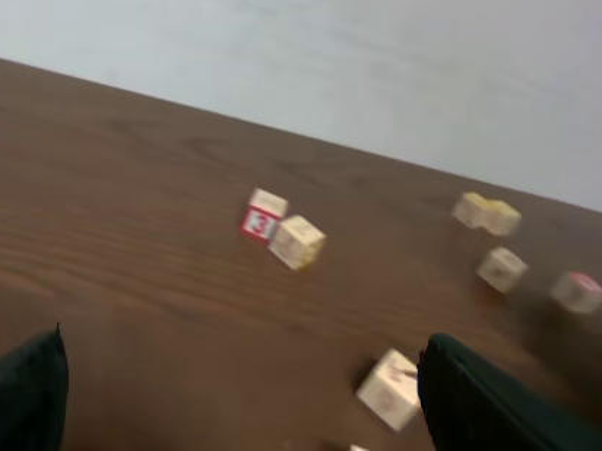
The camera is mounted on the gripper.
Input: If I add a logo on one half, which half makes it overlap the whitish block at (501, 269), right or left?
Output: right
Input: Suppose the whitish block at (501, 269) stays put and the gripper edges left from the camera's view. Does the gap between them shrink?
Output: no
